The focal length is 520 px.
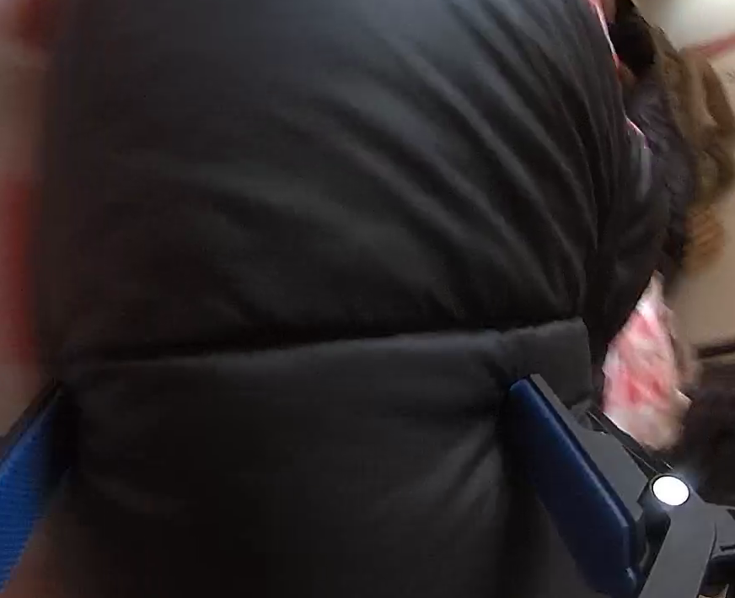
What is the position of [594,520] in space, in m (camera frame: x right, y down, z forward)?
(0.042, 0.041, 0.083)

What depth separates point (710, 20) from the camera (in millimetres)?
1213

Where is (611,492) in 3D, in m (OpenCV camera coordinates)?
(0.044, 0.035, 0.081)

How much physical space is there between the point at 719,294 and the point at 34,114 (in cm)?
168.1

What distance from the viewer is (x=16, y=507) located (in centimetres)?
7.7

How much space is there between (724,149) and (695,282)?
405 millimetres

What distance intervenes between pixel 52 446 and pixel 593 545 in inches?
4.27

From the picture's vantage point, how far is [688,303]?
4.545 feet

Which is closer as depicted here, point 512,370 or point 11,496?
point 11,496

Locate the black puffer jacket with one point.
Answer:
(310, 148)

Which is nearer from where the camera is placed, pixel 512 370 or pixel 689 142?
pixel 512 370

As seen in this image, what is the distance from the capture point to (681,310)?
139.6 centimetres

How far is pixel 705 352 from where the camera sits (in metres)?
1.333

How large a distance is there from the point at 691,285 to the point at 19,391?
5.483 ft

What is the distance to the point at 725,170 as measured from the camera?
4.089ft

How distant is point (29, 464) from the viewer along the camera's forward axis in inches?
3.28

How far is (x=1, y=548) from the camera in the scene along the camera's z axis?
6.9cm

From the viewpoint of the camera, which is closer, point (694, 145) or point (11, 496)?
point (11, 496)
